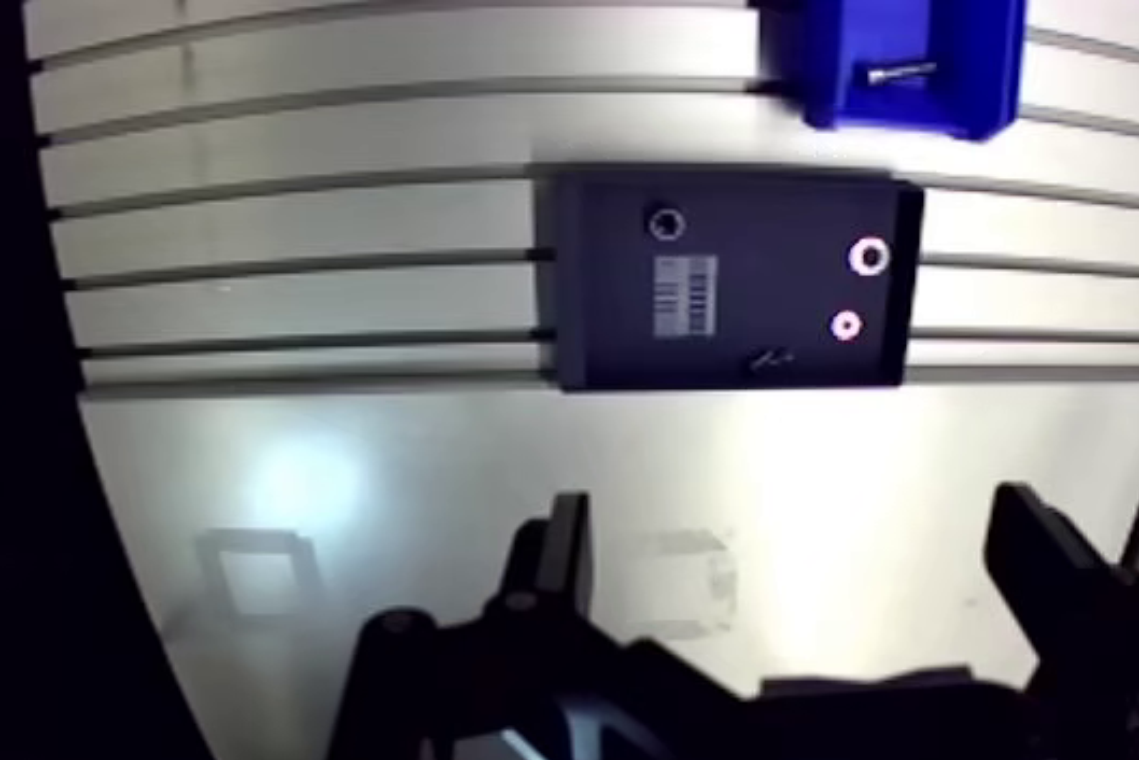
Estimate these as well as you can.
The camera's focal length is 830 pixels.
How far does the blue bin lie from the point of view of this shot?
About 42.1 centimetres
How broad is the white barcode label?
About 3.7 centimetres
